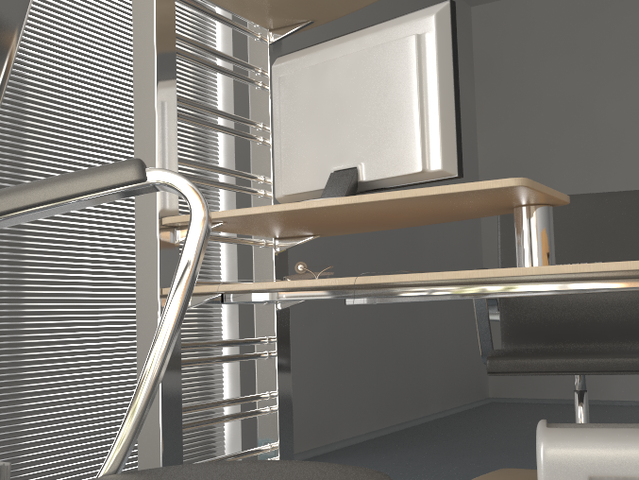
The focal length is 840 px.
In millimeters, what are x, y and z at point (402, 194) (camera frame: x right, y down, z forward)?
(156, -86, 1578)

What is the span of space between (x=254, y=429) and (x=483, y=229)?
320 centimetres

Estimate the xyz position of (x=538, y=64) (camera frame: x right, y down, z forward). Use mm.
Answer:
(1602, -1281, 6144)

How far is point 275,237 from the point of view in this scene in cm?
226

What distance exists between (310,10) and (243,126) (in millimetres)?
1528

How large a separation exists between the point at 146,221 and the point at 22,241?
98 cm

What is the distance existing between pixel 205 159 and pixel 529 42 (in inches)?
138

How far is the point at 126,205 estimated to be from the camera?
10.3ft

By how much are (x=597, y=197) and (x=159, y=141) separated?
5.20 feet

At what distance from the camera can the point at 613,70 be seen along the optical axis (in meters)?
5.87

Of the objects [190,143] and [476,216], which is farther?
[190,143]

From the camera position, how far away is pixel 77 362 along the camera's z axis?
2.87 meters

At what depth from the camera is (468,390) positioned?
5820 millimetres

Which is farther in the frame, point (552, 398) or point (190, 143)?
point (552, 398)

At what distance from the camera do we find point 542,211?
5.66ft

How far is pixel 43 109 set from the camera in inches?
111

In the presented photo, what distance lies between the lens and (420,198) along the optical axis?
1592mm

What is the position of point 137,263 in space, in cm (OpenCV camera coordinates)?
(-42, 5, 192)

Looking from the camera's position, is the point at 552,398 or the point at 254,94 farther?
the point at 552,398

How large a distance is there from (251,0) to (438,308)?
363 cm

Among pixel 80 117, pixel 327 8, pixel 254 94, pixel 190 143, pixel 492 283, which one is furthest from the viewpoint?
pixel 190 143

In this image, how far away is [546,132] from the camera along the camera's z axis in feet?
20.0

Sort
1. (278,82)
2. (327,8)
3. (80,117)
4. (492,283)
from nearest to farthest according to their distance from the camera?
(492,283)
(278,82)
(327,8)
(80,117)
